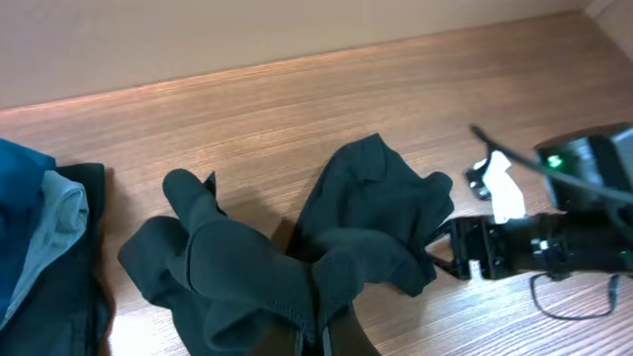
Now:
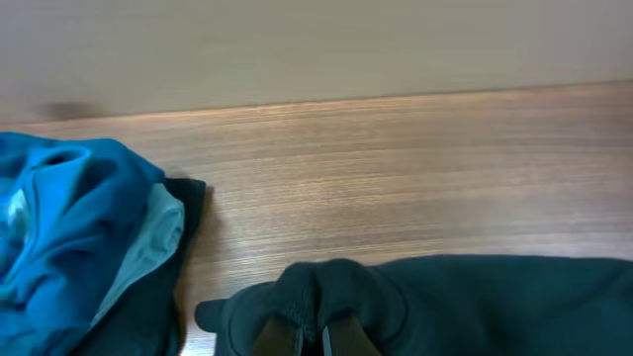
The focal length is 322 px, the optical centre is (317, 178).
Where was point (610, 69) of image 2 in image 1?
[435, 22]
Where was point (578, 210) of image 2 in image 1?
[424, 132]
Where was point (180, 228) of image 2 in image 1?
[85, 210]
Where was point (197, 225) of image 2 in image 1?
[103, 206]
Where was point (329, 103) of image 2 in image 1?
[214, 74]
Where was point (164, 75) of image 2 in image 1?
[28, 63]
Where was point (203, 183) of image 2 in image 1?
[100, 165]
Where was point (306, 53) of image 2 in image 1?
[179, 28]
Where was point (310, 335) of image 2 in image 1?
on the gripper
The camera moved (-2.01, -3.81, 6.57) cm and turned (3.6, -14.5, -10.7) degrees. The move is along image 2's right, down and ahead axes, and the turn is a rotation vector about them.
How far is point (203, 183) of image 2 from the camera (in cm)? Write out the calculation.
Same point in image 1: (100, 165)
Lens distortion: small
With the camera's turn undone = (100, 165) rotated by (-3.6, 14.5, 10.7) degrees = (207, 157)
Disparity in y = 157 − 183 = -26 px
Pixels from centre = 157 − 178 = -21 px
Depth = (focal length × move down − pixels from centre × move ahead) / disparity = (322 × (-3.81) − (-21) × 6.57) / (-26) = (-1226.82 − (-137.97)) / (-26) = -1088.85 / (-26) = 41.9 cm
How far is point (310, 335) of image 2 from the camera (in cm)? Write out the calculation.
Same point in image 1: it moves with the camera, so can't triangulate
Estimated depth ≈ 7.0 cm
